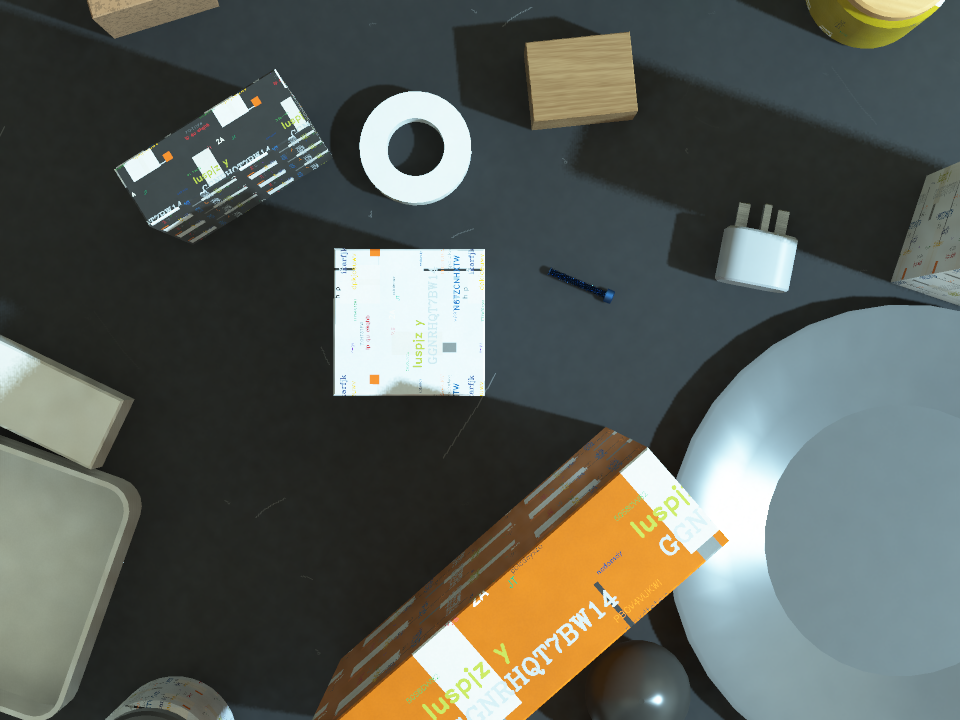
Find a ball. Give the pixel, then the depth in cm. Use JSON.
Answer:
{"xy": [637, 684], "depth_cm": 118.7}

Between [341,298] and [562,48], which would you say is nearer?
[341,298]

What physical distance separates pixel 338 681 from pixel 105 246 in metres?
0.295

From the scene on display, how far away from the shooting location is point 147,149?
3.537ft

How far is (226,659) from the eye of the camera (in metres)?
1.243

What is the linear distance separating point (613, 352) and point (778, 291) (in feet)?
0.320

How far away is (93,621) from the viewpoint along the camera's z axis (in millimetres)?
1206

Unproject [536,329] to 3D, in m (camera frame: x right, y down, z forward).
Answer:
(0.032, -0.017, 1.244)

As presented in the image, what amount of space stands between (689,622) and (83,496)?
0.344m

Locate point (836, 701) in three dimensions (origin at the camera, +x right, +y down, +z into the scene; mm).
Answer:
(198, 189, 1233)

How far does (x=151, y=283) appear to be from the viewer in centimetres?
124.4

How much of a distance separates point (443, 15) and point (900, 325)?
12.07 inches

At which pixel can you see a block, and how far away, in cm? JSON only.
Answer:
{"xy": [580, 80], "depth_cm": 119.9}

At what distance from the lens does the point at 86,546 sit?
4.069ft

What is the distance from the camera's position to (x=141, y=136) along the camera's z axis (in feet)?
4.081

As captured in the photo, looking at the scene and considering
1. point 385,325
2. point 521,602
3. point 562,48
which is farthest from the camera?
point 562,48

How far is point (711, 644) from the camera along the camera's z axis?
1.224 meters

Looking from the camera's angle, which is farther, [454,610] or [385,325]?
[385,325]

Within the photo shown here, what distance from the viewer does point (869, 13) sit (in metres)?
1.151
